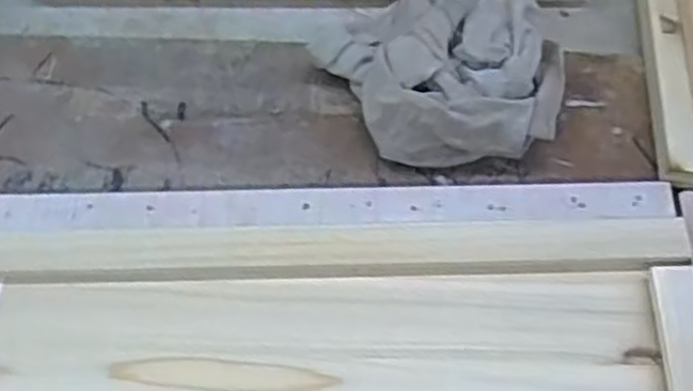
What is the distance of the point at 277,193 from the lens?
0.486 meters

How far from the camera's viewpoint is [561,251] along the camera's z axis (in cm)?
47.6

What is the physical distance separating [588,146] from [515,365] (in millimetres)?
171

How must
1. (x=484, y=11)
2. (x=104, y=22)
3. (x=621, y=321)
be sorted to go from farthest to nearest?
1. (x=104, y=22)
2. (x=484, y=11)
3. (x=621, y=321)

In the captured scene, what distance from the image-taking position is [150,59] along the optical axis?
1.788ft

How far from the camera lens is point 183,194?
485 mm

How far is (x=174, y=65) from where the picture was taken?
1.776ft

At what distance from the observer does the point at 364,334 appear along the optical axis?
1.476 ft

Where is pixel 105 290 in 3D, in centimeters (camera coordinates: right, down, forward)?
(-14.6, 5.7, 45.6)

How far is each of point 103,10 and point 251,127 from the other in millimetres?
163

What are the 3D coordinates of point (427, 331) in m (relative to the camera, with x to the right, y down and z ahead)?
(0.047, 0.080, 0.447)

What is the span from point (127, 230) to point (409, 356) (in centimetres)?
19.0

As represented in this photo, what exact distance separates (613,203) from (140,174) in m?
0.309

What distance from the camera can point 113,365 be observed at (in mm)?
436

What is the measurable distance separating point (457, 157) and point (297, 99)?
12.0 cm

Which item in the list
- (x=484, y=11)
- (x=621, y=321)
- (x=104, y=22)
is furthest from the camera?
(x=104, y=22)

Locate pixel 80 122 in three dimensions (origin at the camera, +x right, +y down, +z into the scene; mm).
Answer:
(-186, -51, 524)

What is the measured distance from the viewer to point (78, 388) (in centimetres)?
42.9

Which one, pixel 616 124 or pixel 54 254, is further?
pixel 616 124

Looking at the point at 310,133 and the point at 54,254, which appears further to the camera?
the point at 310,133

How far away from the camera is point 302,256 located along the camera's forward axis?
471mm

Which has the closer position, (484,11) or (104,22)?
(484,11)

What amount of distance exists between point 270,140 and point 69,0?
202mm
